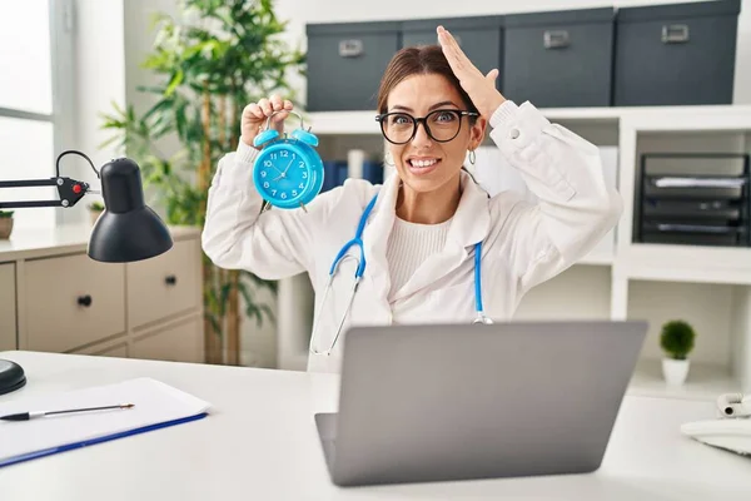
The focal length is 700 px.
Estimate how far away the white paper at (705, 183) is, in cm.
220.9
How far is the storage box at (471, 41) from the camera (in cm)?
231.8
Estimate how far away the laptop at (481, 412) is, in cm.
70.3
